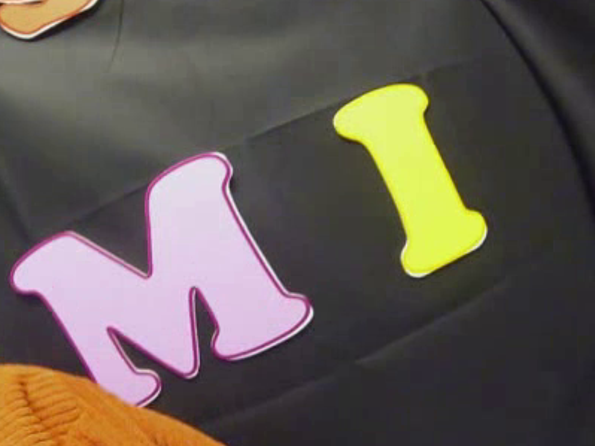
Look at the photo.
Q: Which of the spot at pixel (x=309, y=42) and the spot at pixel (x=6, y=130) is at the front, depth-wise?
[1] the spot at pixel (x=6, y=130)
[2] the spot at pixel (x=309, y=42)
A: [1] the spot at pixel (x=6, y=130)
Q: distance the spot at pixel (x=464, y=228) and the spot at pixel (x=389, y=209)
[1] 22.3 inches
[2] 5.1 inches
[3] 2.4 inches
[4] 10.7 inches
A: [2] 5.1 inches
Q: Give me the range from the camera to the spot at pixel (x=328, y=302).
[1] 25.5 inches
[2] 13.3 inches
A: [1] 25.5 inches
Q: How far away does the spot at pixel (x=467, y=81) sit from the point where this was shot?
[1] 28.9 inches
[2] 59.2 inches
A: [1] 28.9 inches
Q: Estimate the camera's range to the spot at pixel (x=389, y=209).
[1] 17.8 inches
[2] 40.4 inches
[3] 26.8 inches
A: [3] 26.8 inches
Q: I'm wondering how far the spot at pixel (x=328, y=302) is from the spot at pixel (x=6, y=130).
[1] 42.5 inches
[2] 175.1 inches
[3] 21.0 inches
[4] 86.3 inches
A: [3] 21.0 inches
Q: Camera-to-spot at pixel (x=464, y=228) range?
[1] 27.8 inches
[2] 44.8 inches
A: [1] 27.8 inches
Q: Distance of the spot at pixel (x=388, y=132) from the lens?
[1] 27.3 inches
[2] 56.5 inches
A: [1] 27.3 inches
